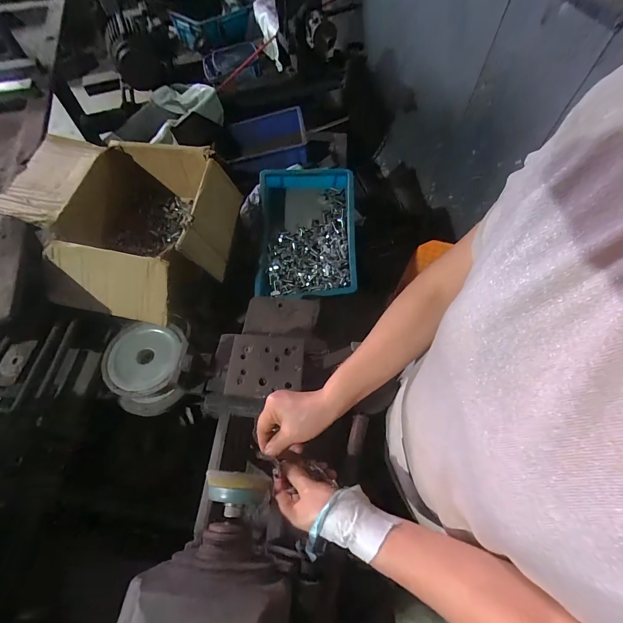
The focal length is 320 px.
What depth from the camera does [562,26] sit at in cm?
84.8

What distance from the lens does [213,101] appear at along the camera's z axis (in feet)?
3.435

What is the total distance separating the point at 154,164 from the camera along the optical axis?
2.714 feet

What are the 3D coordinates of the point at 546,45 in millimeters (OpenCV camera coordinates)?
(643, -729, 876)

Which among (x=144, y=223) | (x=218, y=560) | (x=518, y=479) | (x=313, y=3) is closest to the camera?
(x=518, y=479)

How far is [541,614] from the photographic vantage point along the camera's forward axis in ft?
0.814

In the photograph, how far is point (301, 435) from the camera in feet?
1.237

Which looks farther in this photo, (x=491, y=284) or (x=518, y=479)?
(x=491, y=284)

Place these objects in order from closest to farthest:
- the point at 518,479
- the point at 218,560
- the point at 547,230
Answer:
the point at 518,479 < the point at 547,230 < the point at 218,560

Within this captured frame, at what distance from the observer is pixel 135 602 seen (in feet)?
0.906

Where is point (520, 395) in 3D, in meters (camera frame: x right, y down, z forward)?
(0.124, 0.050, 0.191)

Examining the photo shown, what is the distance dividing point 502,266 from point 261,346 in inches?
14.09

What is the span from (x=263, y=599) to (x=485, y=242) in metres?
0.366

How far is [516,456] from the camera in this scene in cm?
18.1

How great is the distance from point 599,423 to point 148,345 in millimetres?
683

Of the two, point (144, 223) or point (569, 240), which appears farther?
point (144, 223)

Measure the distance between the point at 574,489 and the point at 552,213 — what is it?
0.514ft

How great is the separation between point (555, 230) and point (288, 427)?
312 mm

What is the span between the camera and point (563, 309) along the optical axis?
0.183 meters

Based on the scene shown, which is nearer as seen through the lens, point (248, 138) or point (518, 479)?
point (518, 479)

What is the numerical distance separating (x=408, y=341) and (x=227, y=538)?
11.53 inches

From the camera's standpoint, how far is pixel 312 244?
859 millimetres

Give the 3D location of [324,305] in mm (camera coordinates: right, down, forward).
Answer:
(30, -15, 734)
